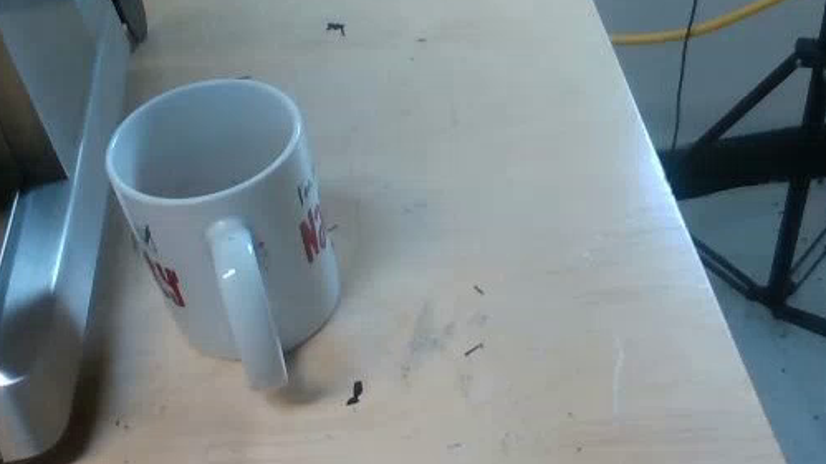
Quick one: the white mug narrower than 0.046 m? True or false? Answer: False.
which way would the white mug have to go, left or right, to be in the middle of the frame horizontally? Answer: Right.
